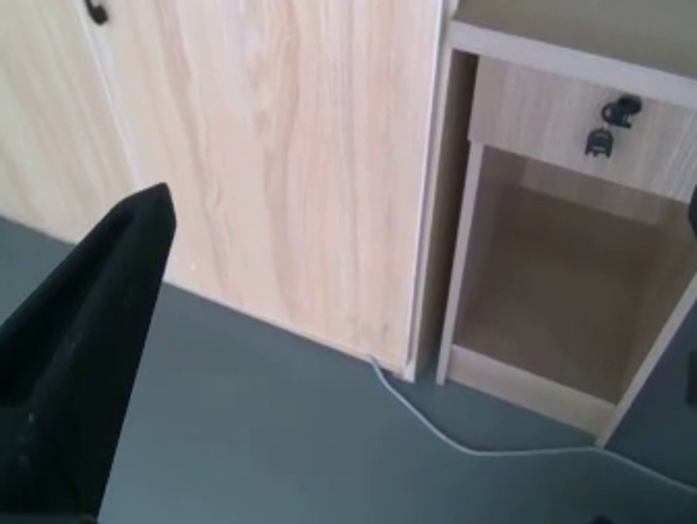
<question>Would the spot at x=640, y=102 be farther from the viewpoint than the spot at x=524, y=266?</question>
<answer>no</answer>
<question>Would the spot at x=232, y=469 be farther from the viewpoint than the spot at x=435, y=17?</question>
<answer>yes</answer>
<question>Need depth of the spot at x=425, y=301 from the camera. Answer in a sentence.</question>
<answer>Relative to the camera, the spot at x=425, y=301 sits at a depth of 863 millimeters.</answer>
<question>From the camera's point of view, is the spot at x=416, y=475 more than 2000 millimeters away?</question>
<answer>no</answer>
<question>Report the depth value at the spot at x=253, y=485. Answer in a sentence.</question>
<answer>As far as I can tell, the spot at x=253, y=485 is 946 millimeters from the camera.</answer>
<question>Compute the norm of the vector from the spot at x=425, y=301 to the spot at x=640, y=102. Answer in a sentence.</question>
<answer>distance from the spot at x=425, y=301 to the spot at x=640, y=102 is roughly 389 millimeters</answer>
